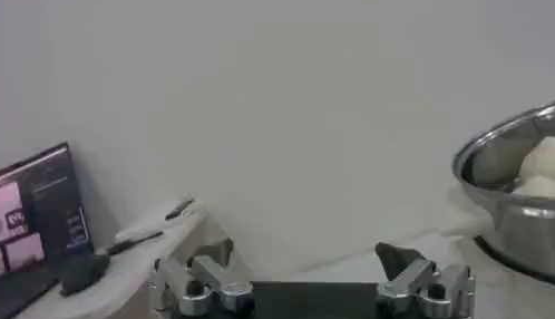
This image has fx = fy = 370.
The camera depth at the spot at pixel [368, 243] is 29.9 in.
The spot at pixel [431, 6] lies at roughly 24.5 in from the camera.
Measured in 3D, the distance from the spot at pixel [59, 71] to the spot at pixel [373, 167] is 26.9 in.
